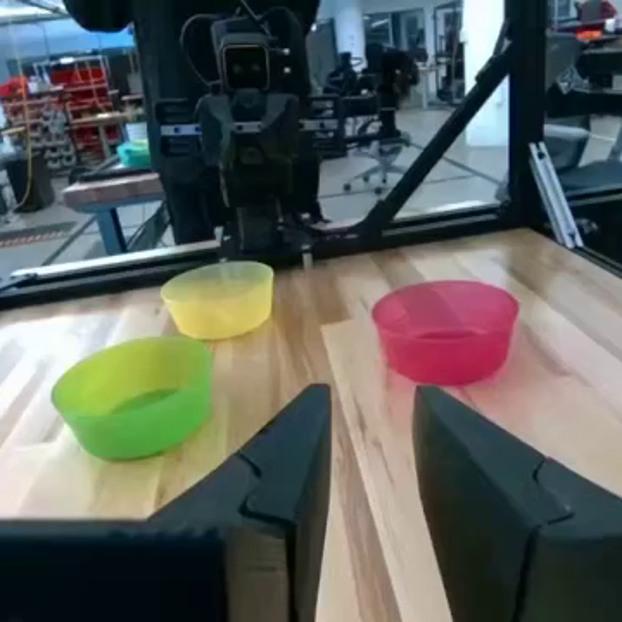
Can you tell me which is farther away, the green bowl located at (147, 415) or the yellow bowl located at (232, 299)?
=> The yellow bowl.
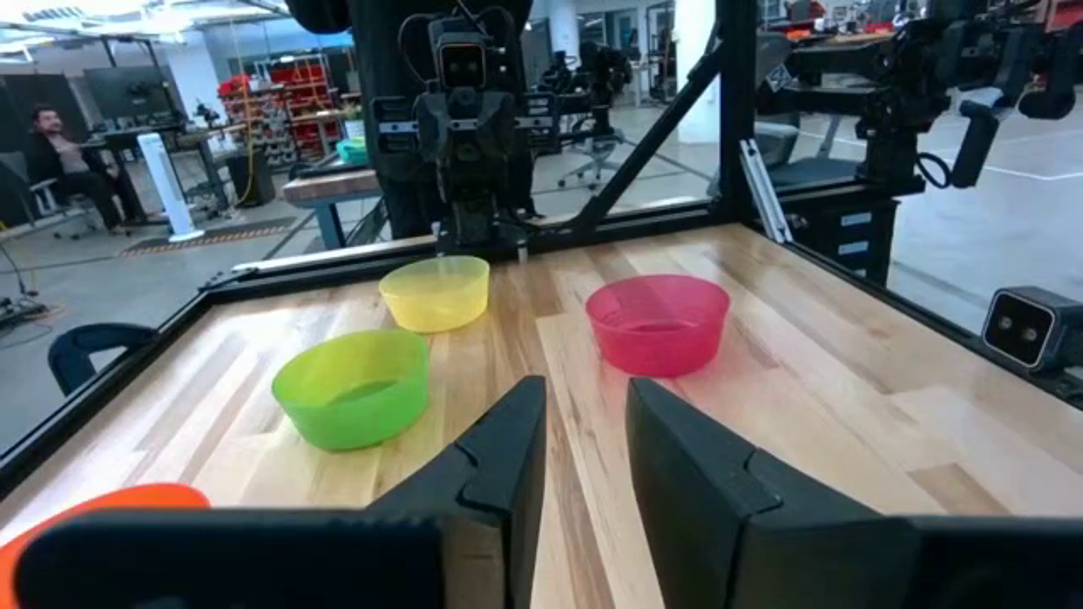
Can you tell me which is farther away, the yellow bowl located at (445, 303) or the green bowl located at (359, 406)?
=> The yellow bowl.
